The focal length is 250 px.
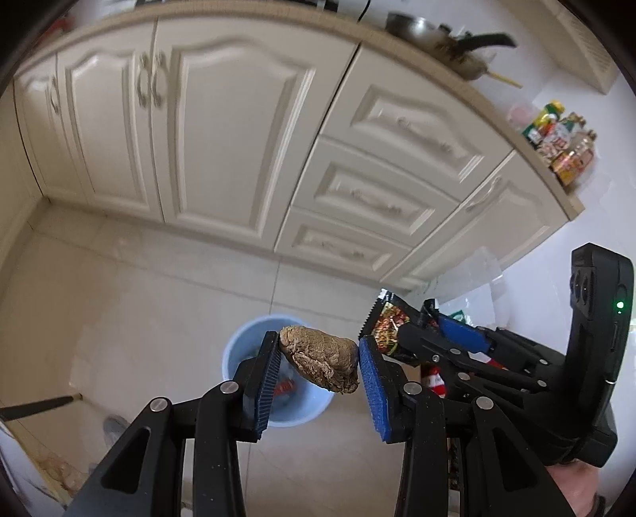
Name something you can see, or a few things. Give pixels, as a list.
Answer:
- pan (437,35)
- light blue bin (238,350)
- wrapper (387,324)

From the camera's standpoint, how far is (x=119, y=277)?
2.177 ft

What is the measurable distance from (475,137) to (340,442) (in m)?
0.943

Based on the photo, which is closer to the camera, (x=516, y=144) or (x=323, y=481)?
(x=516, y=144)

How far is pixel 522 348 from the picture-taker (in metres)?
0.117

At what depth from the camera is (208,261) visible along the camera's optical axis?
0.816 metres

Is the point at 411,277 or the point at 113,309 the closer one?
the point at 113,309

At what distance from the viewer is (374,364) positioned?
0.301ft

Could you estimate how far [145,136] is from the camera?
1.626 feet

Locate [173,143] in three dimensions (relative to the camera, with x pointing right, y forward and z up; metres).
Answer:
(-0.396, 0.532, 0.357)

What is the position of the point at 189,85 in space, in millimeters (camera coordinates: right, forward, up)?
(-292, 389, 428)

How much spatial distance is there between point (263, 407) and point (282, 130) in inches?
22.92

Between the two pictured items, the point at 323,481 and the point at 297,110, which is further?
the point at 323,481

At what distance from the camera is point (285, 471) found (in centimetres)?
58.5

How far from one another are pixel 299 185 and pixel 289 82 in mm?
296

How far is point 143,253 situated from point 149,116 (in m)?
0.478

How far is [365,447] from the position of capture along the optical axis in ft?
2.294

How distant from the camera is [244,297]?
31.88 inches
